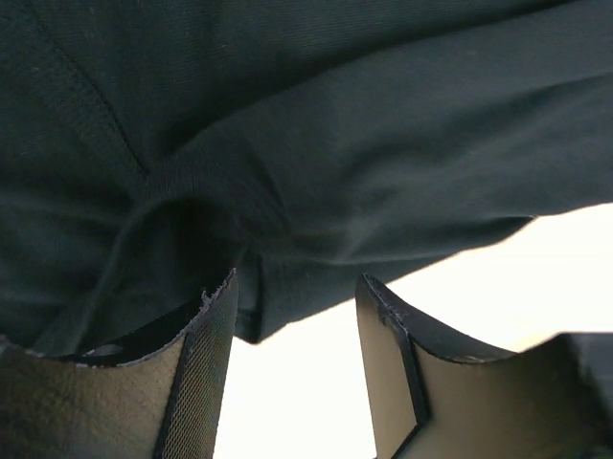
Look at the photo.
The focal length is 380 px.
how far away is the surface at (386,141) from the camera in this shot -> 15.9 centimetres.
How far into the scene is the surface at (298,340), counting from the camera? -> 21.0 centimetres.
Estimate depth: the surface at (575,125). -> 20.3 centimetres.
Would you say the surface at (532,309) sits under 70 centimetres away from the camera? -> Yes.
Let me know the depth of the surface at (249,148). -> 13.9 centimetres.
Looking at this photo, is the surface at (369,222) or the surface at (67,336) farther from where the picture was taken? -> The surface at (369,222).
